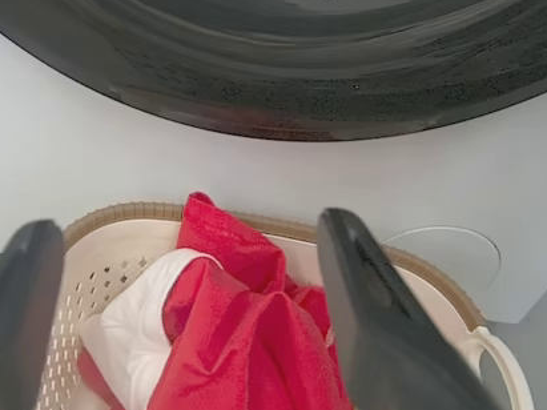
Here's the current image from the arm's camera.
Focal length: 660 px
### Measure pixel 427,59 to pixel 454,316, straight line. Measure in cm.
17.5 cm

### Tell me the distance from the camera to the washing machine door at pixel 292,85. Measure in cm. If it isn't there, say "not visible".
34.5 cm

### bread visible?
No

